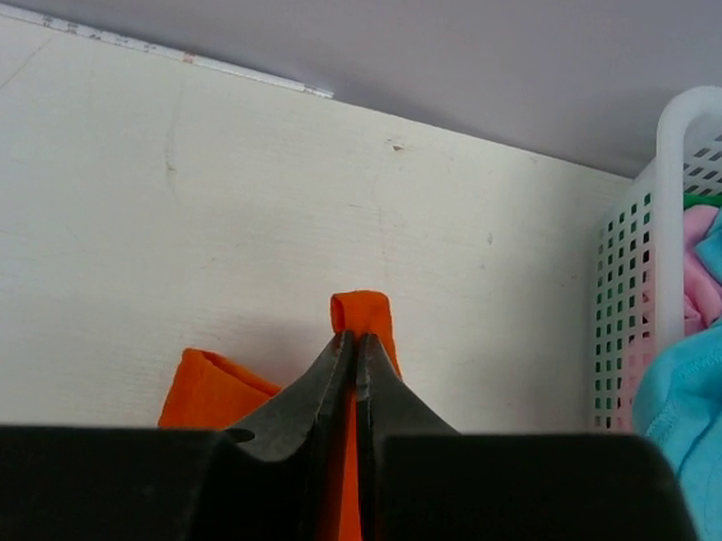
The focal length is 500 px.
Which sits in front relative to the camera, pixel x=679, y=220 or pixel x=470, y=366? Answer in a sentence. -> It looks like pixel x=679, y=220 is nearer.
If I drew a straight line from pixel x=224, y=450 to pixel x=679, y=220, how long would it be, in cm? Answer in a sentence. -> The distance is about 24 cm.
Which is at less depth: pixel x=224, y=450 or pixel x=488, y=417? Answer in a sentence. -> It's pixel x=224, y=450.
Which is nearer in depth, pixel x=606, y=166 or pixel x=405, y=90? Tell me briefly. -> Should be pixel x=405, y=90.
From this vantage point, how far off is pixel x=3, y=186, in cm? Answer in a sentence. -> I'd estimate 26 cm.
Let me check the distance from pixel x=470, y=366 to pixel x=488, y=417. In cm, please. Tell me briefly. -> Somewhere around 3 cm.
